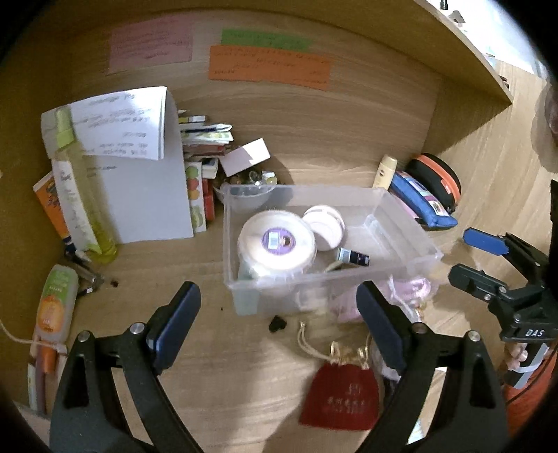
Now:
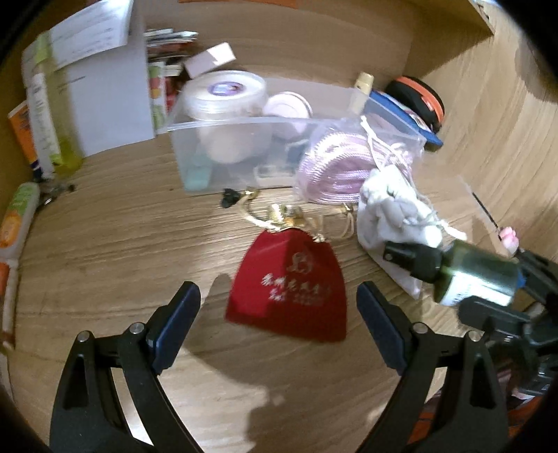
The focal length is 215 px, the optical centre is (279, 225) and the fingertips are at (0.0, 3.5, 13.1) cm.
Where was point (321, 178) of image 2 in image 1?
[353, 317]
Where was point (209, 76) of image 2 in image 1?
[259, 214]
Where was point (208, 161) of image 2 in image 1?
[257, 293]
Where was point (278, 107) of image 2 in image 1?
[314, 225]
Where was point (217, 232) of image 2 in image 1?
[270, 355]
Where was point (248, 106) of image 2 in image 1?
[300, 269]
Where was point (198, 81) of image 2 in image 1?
[249, 223]
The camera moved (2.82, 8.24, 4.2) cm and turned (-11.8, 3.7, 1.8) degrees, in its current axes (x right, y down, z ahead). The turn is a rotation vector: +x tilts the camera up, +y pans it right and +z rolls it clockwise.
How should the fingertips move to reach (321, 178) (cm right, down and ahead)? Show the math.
Same point in image 1: (353, 317)
Lens distortion: too large to triangulate
Depth by eye ≈ 16.2 cm
Right of the camera = (x − centre x) × depth / focal length = (321 − 279) × 16.2 / 215 = 3.2 cm
Down from the camera = (y − centre y) × depth / focal length = (178 − 225) × 16.2 / 215 = -3.5 cm
From the fingertips = (right, down, depth) − fingertips = (3.2, -3.5, 16.2) − (0.0, 3.5, 13.1) = (3.2, -7.0, 3.1) cm
Between the fingers? no
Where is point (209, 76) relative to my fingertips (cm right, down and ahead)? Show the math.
Same point in image 1: (259, 214)
Lens distortion: too large to triangulate
Depth by eye ≈ 14.7 cm
Right of the camera ≈ -6.1 cm
Down from the camera ≈ -13.1 cm
From the fingertips = (right, down, depth) − fingertips = (-6.1, -13.1, 14.7) − (0.0, 3.5, 13.1) = (-6.1, -16.6, 1.6) cm
Between the fingers? no
